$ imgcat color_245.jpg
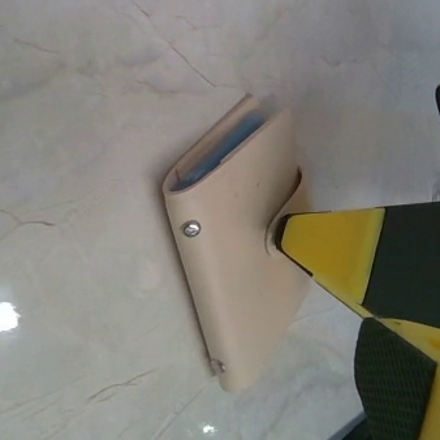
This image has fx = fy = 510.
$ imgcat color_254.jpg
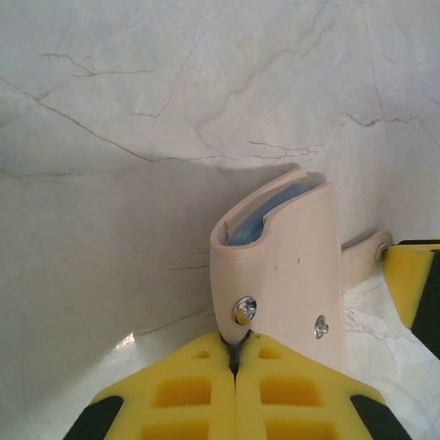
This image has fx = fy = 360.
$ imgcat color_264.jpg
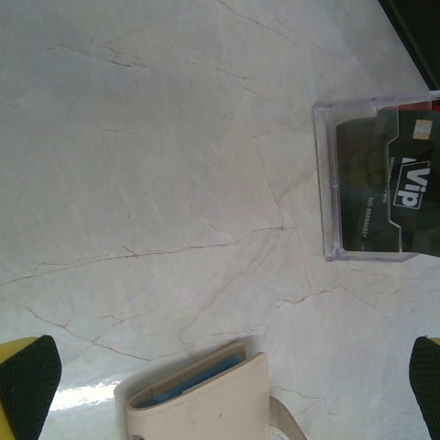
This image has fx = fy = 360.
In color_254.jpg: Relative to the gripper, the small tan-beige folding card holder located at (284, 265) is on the right.
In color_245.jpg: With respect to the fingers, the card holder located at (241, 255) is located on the right.
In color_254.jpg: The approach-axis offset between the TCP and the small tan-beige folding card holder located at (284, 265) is 3.4 centimetres.
